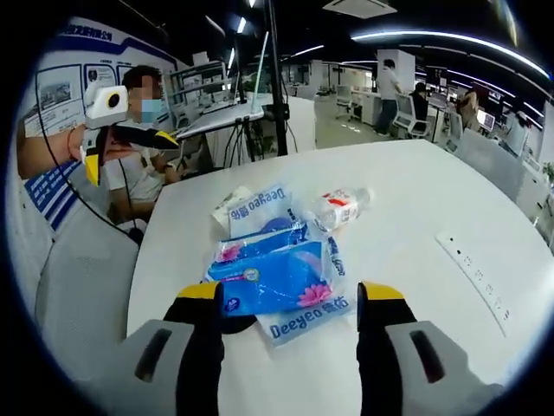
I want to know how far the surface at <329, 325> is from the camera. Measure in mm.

183

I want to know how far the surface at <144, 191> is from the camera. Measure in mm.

752

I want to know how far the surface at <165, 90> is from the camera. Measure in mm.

3132

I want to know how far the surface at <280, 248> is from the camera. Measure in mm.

199

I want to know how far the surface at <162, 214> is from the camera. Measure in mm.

381

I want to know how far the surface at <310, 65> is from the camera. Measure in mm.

4191

